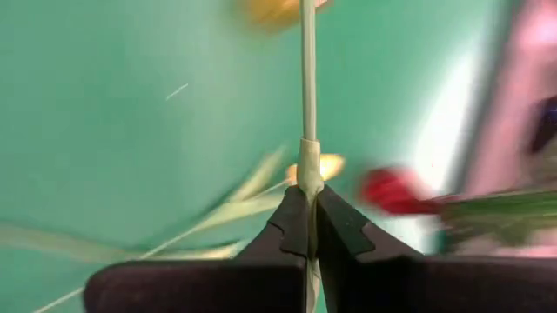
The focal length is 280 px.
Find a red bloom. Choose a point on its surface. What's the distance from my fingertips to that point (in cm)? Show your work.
Where the fingertips would meet: at (304, 202), depth ~ 10.9 cm
Red bloom: at (387, 192), depth ~ 36.0 cm
Forward = object depth - fingertip depth = 36.0 - 10.9 = 25.1 cm
Right of the fingertips ~ 13.1 cm
Down from the fingertips ~ 3.1 cm
Straight-line distance = sqrt(forward**2 + right**2 + down**2) = sqrt(25.1**2 + 13.1**2 + 3.1**2) = 28.5 cm
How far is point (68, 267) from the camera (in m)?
0.25
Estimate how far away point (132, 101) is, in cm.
24.3
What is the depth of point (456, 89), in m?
0.44
